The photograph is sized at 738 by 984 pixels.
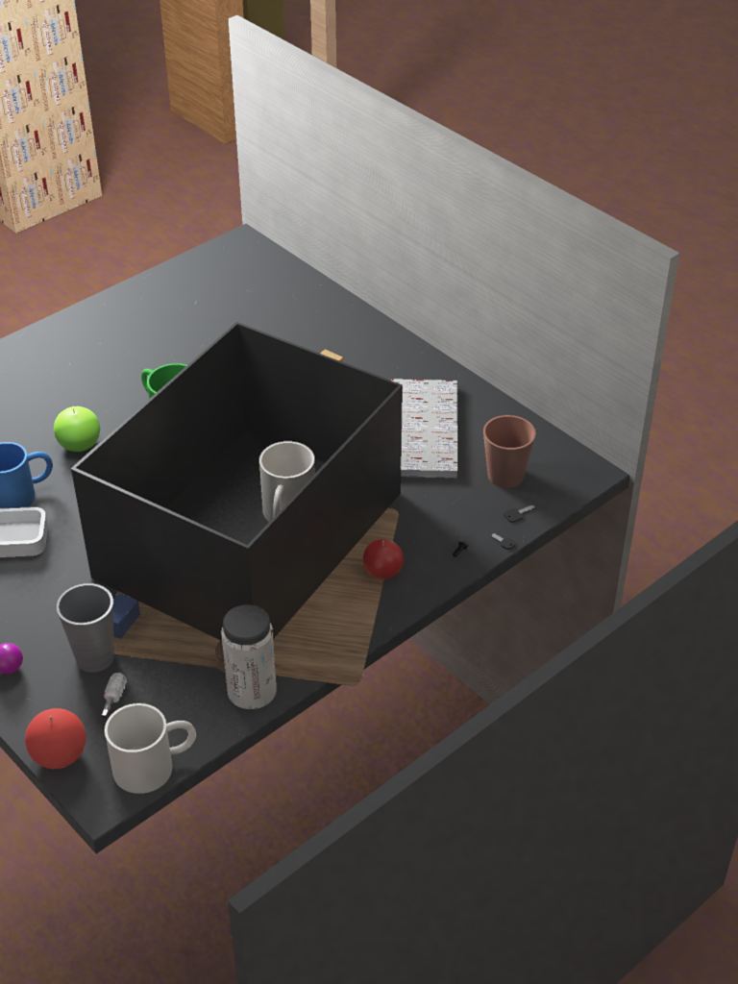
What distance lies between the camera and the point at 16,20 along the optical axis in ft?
13.16

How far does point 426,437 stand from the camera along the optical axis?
2448mm

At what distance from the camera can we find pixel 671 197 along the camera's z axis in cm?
451.9

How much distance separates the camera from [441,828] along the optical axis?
5.831 ft

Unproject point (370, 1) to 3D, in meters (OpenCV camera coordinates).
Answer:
(0.005, -1.797, 5.497)

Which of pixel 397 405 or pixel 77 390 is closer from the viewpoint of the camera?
pixel 397 405

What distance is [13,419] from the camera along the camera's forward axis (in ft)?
8.23

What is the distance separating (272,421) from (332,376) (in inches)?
7.32

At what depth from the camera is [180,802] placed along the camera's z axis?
9.580 ft

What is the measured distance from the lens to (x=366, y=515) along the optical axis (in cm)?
228.3

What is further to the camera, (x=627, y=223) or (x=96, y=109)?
(x=96, y=109)

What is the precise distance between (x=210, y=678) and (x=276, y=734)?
38.31 inches

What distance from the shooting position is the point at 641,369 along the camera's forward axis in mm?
2267

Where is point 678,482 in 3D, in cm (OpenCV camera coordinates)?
(74.1, -2.2, 359.1)

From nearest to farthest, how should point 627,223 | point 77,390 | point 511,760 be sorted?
point 511,760
point 77,390
point 627,223

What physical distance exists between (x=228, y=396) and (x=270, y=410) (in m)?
0.07

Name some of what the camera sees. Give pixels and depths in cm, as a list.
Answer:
- cup [88,625]: 202.2 cm
- ball [10,658]: 207.6 cm

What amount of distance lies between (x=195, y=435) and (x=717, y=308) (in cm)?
218.2
